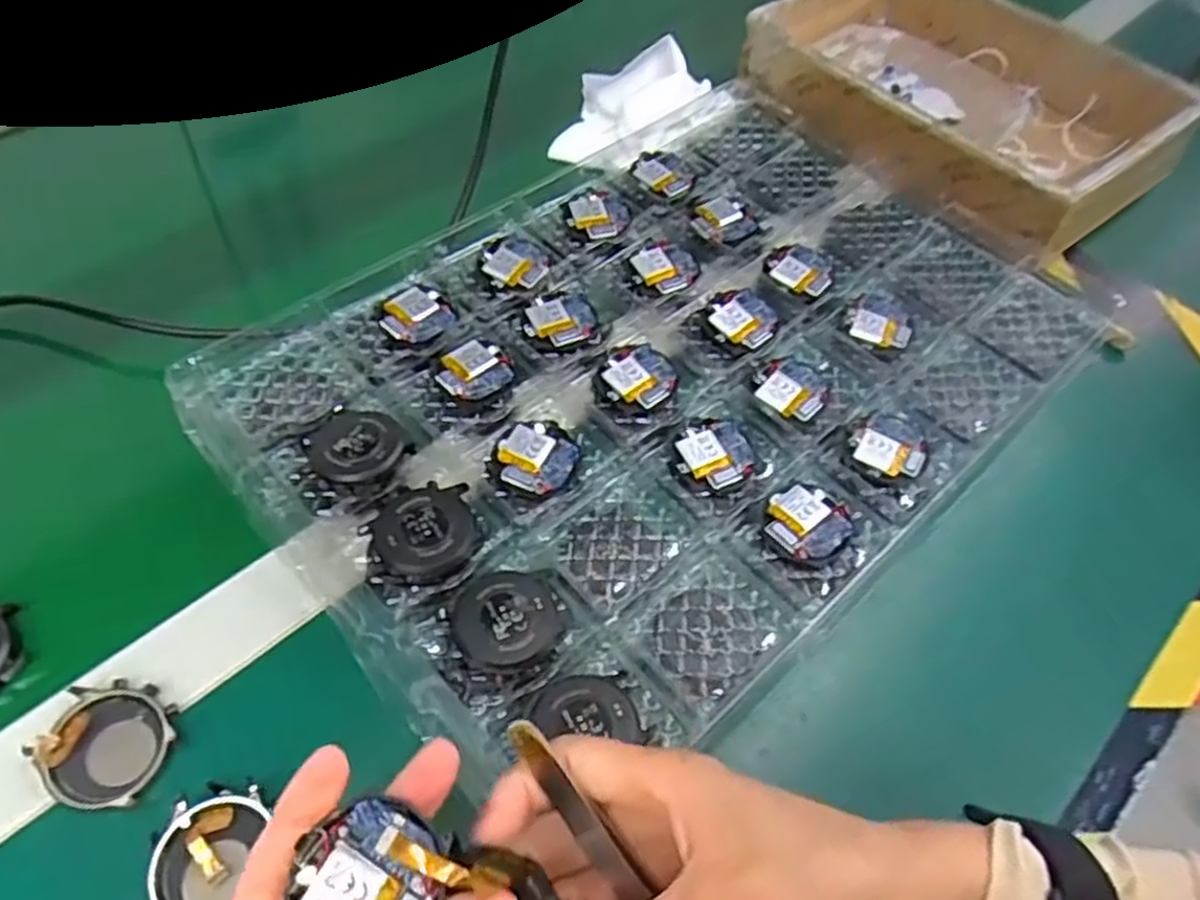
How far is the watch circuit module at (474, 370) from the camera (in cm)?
41.7
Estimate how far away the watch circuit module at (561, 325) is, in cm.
44.3
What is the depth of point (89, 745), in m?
0.31
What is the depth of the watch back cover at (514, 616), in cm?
34.1
